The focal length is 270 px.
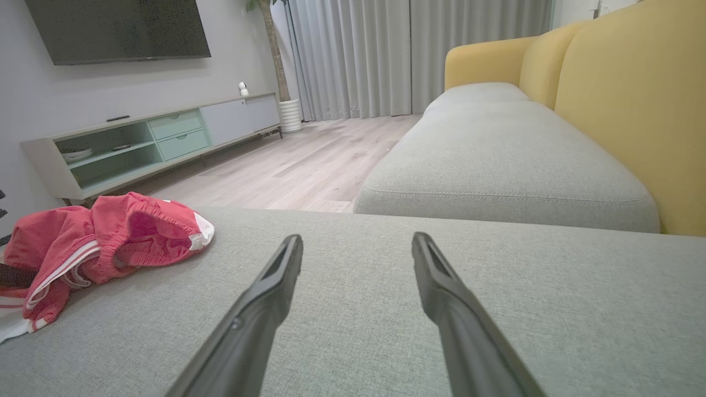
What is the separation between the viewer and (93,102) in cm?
178.1

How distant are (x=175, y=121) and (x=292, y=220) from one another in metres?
2.10

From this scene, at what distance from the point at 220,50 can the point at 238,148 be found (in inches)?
37.73

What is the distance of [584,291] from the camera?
0.22 metres

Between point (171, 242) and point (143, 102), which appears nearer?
point (171, 242)

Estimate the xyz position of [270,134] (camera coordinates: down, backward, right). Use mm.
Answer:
(-1063, -3344, -1023)

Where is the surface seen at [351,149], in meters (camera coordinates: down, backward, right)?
(-0.600, -2.287, -0.016)

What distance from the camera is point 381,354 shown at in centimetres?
19.1

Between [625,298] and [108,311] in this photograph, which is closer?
[625,298]

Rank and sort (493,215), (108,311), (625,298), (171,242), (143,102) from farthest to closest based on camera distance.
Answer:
1. (143,102)
2. (493,215)
3. (171,242)
4. (108,311)
5. (625,298)

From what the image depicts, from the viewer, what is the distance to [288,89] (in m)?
3.54

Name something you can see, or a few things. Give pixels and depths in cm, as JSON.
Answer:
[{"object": "low TV cabinet", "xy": [149, 143], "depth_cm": 185.3}, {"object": "yellow backrest", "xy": [634, 110], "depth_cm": 57.2}]

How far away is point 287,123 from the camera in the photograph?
131.14 inches

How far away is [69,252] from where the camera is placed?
29.2cm

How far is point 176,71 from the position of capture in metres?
2.28

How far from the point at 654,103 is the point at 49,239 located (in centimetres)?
99.2

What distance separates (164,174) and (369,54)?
2675mm

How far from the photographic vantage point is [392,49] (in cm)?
327.0
